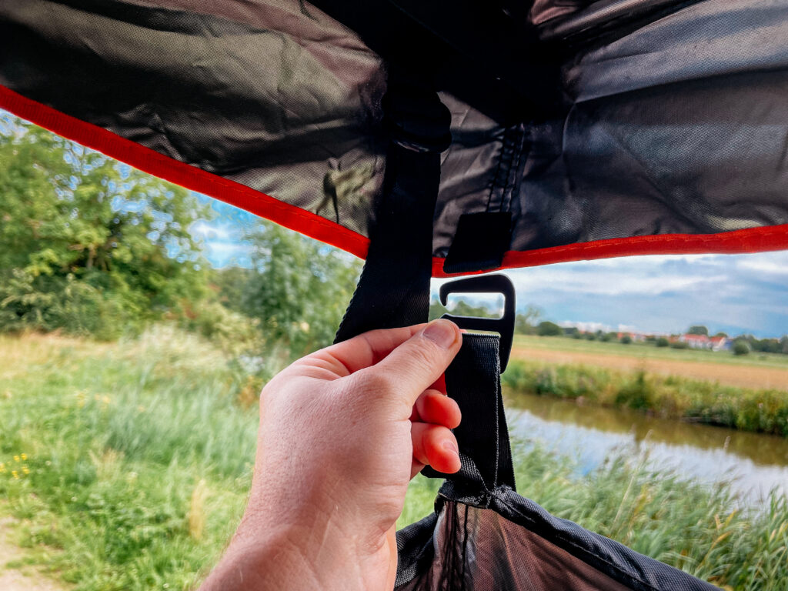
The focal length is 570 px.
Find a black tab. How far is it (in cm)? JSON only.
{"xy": [478, 423], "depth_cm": 28.9}
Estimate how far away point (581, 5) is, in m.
0.26
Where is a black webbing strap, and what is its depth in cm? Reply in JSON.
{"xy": [402, 217], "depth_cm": 28.5}
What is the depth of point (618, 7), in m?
0.25
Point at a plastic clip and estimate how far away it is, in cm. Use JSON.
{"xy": [486, 323], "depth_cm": 30.8}
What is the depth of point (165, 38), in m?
0.24
